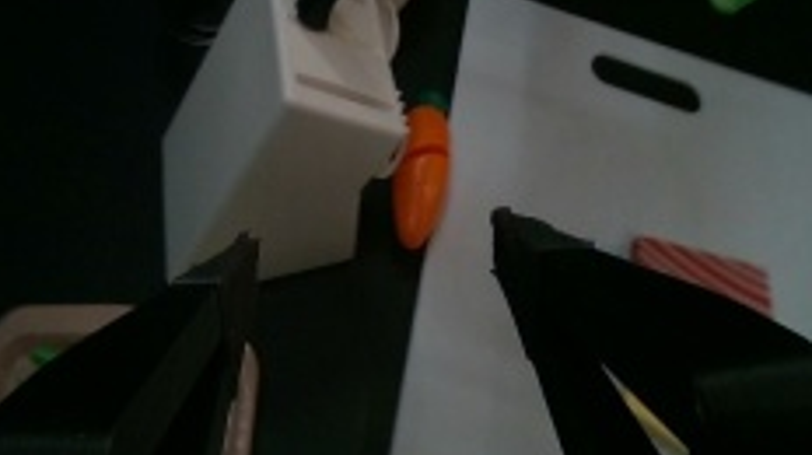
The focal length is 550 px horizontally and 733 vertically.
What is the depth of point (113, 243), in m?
0.328
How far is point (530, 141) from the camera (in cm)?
38.4
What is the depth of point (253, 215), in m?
0.271
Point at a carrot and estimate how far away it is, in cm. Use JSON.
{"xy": [425, 169], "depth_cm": 33.5}
